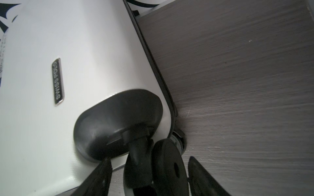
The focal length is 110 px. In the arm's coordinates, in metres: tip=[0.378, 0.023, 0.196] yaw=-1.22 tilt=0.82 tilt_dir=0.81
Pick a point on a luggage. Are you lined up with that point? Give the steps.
Luggage: at (85, 50)
Where the gripper would land, going straight down: (149, 161)
Offset right in the picture ~ -0.063 m
Offset up in the picture ~ 0.103 m
Picture right, in the arm's axes = (cos(yaw), sin(yaw)) = (cos(-1.22), sin(-1.22)) = (0.344, -0.939)
Picture up, in the arm's axes = (-sin(yaw), cos(yaw)) = (0.939, 0.344)
Move = offset right * picture right + offset up * picture up = -0.063 * (0.344, -0.939) + 0.103 * (0.939, 0.344) = (0.075, 0.095) m
Goal = tip + move = (0.378, 0.023) + (0.075, 0.095) = (0.453, 0.118) m
Distance to move = sqrt(0.075**2 + 0.095**2) = 0.121 m
Lined up (within 0.02 m)? 0.121 >= 0.02, so no
